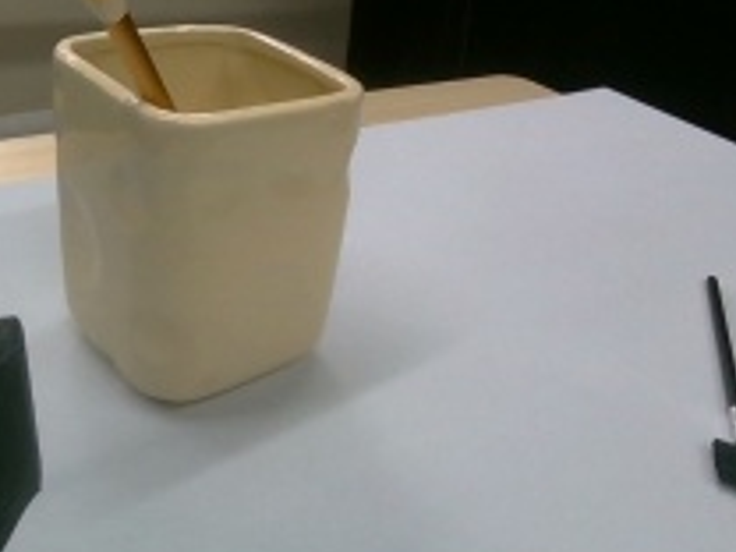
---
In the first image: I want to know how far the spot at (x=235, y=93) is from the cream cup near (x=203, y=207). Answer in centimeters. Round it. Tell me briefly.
Around 9 cm, point to point.
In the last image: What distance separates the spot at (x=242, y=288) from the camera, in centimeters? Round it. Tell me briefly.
Approximately 25 cm.
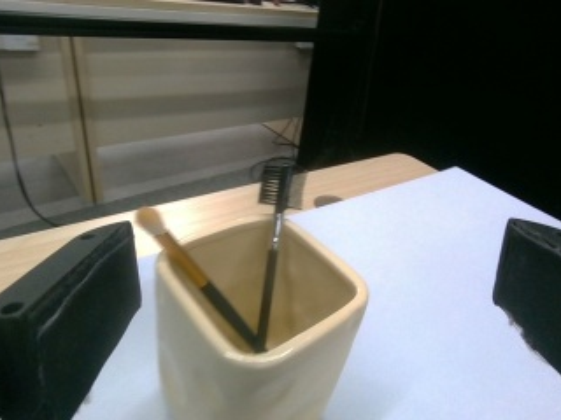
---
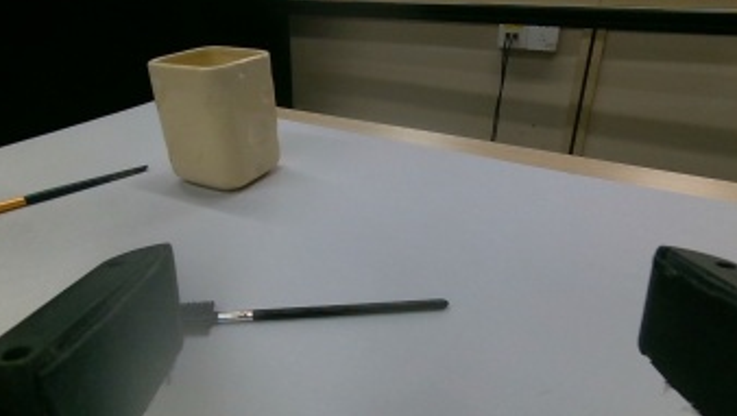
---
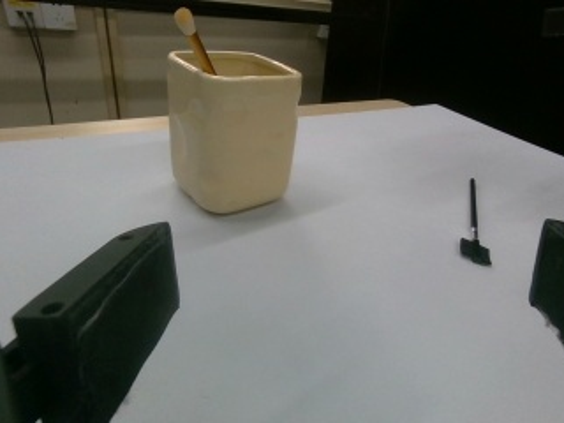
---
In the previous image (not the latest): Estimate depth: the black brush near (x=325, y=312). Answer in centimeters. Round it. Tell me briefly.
Looks like 27 cm.
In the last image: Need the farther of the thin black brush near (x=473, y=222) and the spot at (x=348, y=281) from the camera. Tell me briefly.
Farther: the thin black brush near (x=473, y=222)
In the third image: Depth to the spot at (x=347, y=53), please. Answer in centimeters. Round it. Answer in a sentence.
The depth is 167 cm.
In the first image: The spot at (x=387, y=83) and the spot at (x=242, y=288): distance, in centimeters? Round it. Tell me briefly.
Straight line: 137 cm.
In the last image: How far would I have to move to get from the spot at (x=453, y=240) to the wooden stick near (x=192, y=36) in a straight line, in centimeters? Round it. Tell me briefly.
Roughly 25 cm in a straight line.
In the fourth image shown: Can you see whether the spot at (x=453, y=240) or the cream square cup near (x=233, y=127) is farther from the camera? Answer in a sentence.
The spot at (x=453, y=240) is farther.
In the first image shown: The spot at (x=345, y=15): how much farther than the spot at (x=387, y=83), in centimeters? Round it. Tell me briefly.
36 cm farther.
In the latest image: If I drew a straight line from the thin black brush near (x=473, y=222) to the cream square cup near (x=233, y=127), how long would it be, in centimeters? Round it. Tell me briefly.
About 23 cm, straight-line.
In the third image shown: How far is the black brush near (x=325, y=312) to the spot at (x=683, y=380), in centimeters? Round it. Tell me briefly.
Straight line: 22 cm.
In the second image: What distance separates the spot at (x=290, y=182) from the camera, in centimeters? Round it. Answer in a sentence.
It's 22 cm away.
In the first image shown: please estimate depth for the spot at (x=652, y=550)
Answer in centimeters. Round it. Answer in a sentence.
The camera is 25 cm from the spot at (x=652, y=550).
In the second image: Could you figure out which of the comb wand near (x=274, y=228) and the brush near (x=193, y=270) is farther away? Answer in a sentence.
I'd go with the comb wand.
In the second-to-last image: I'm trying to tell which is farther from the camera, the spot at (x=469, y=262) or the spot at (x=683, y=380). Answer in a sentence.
The spot at (x=469, y=262) is the more distant one.
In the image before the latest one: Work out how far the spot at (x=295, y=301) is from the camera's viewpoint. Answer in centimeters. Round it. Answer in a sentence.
The spot at (x=295, y=301) sits about 29 cm away.
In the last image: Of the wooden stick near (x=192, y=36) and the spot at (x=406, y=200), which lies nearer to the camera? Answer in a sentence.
The wooden stick near (x=192, y=36) is nearer.
